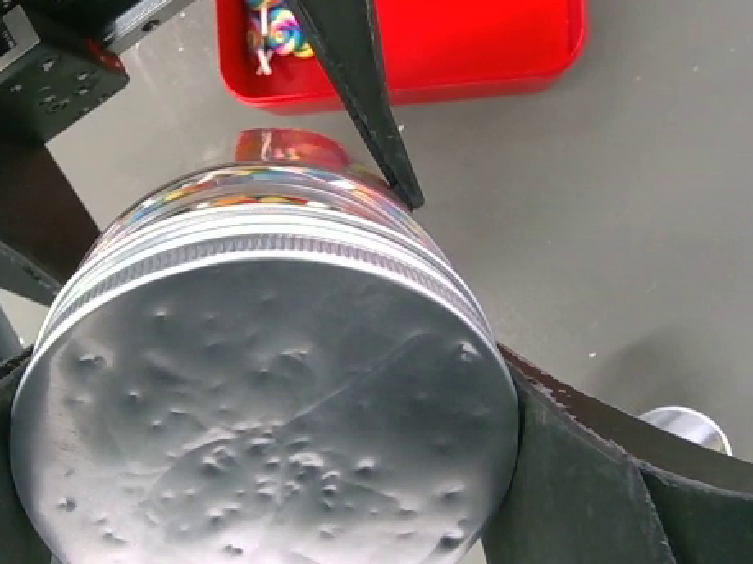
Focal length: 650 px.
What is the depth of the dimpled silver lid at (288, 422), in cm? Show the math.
True span ≈ 8.0 cm
Edge pixels: (13, 422), (517, 422)
Apparent span = 517 - 13 = 504 px
Distance = focal length × true span / apparent span = 650 × 8.0 / 504 = 10.3 cm
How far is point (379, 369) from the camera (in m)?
0.10
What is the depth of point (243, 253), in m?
0.09
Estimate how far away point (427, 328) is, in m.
0.09
